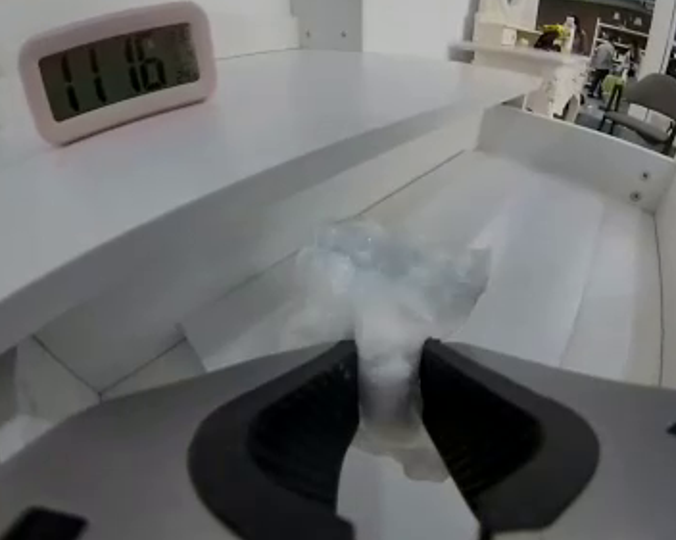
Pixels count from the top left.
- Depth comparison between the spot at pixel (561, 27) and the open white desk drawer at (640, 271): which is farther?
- The spot at pixel (561, 27)
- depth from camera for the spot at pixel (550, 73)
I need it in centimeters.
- ~71.3 cm
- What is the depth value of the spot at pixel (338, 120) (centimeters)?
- ~14.2 cm
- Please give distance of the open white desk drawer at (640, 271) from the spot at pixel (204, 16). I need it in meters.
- ~0.439 m
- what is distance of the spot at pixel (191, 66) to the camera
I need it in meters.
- ~0.173 m
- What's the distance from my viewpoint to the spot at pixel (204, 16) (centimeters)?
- ~15.6 cm
